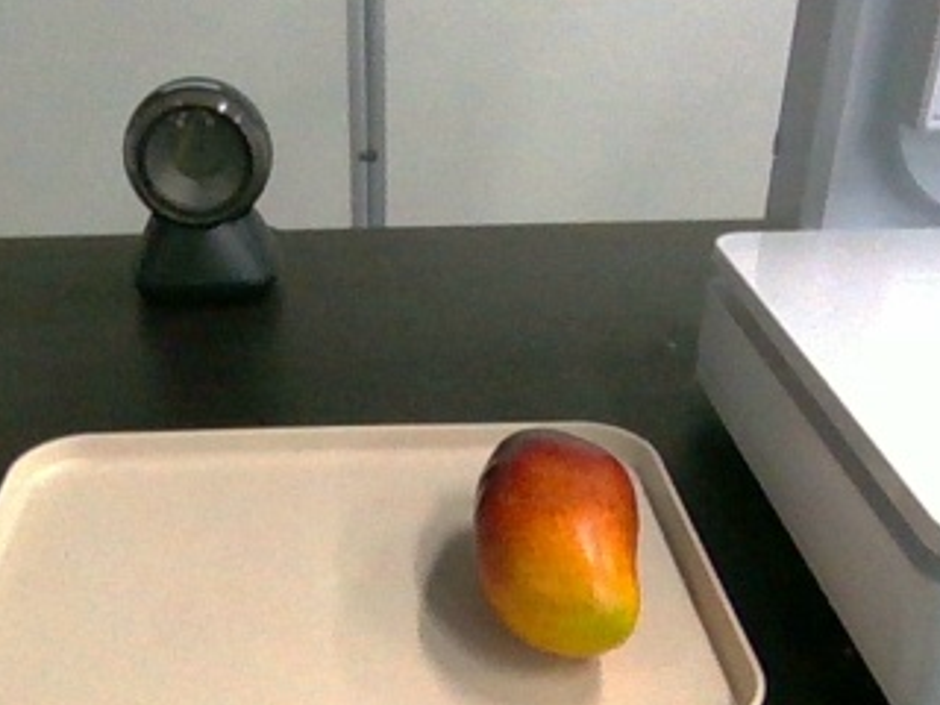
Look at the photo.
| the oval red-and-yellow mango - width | 0.058m |
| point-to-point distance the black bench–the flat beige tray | 0.287m |
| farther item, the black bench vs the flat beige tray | the black bench |
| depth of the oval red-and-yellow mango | 0.424m |
